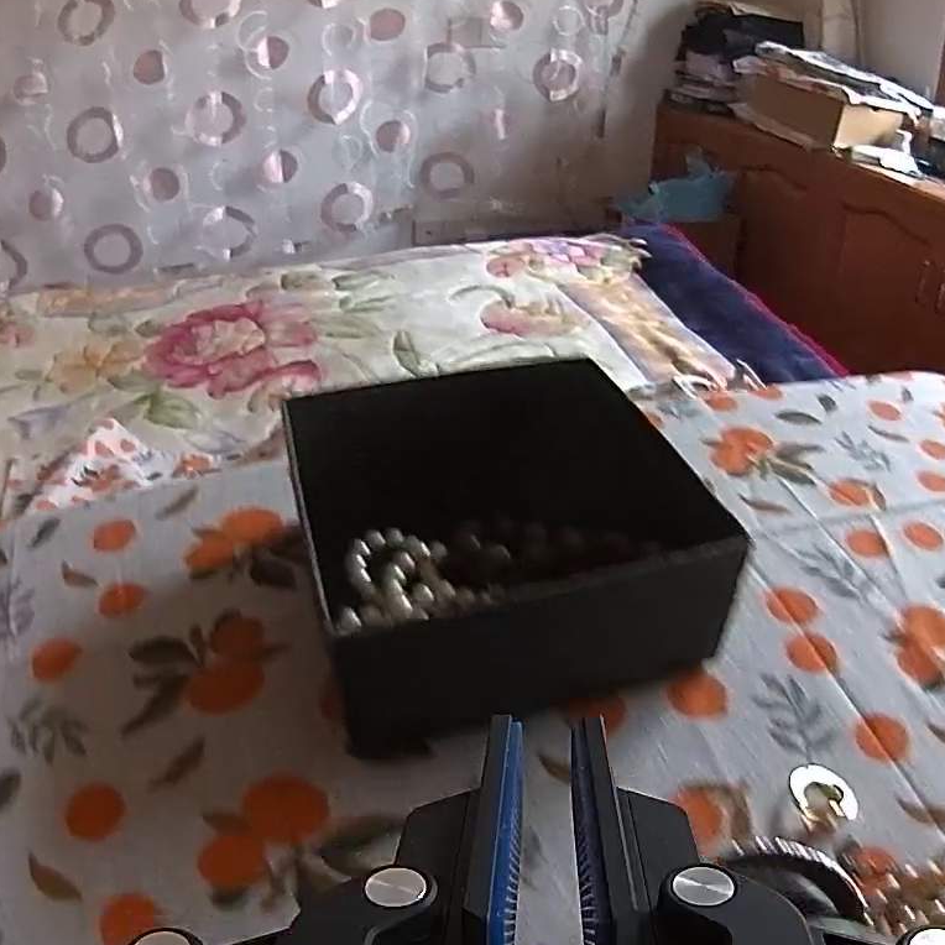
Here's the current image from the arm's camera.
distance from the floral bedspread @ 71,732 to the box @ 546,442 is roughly 216 millimetres
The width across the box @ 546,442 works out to 143 millimetres.
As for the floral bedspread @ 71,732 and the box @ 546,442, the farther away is the box.
